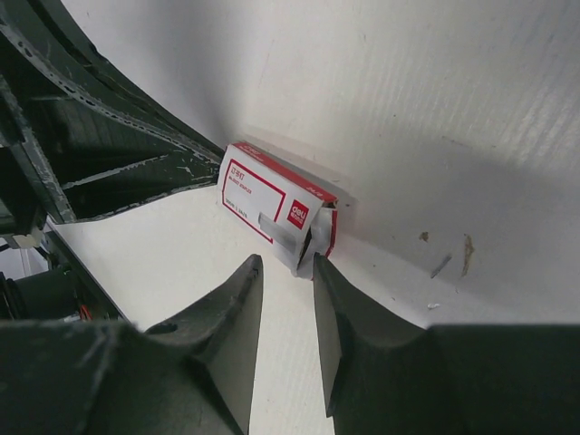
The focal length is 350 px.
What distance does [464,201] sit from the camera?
121 millimetres

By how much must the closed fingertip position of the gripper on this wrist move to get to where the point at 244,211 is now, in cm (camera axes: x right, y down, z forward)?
(-2.2, -2.2, 2.6)

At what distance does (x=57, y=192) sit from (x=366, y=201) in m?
0.13

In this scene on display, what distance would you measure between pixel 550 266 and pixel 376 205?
0.202 feet

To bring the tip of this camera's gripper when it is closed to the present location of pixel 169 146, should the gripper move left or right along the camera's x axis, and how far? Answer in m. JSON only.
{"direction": "left", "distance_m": 0.056}

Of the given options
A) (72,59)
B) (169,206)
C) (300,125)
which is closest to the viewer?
(72,59)

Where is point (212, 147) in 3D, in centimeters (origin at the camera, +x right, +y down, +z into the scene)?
(-4.1, -3.8, 18.4)

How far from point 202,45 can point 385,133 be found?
121 mm

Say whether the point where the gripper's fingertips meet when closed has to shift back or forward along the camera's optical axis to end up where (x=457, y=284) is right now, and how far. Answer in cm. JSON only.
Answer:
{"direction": "back", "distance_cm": 2.1}

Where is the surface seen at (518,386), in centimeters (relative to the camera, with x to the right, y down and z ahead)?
(2.0, 1.5, 3.1)

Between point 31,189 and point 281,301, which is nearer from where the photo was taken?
point 31,189

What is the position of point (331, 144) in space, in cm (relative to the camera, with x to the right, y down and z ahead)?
(1.7, -3.2, 15.2)

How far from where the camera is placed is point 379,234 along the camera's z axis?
146 millimetres

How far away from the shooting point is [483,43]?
107mm

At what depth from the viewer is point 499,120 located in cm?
10.9

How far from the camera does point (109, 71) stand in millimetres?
149

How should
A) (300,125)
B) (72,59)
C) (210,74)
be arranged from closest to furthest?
(72,59)
(300,125)
(210,74)

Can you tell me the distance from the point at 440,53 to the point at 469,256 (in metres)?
0.07

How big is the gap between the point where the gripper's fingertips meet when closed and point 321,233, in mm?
18

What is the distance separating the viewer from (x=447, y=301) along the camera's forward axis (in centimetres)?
13.3

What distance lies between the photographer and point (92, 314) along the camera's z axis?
16.72 inches

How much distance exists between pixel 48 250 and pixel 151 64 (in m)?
0.41

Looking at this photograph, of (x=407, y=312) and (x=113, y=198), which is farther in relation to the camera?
(x=113, y=198)

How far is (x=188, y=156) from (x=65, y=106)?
0.178 ft

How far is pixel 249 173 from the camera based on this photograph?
6.65 inches

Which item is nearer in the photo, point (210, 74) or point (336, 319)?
point (336, 319)

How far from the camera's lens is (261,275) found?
137mm
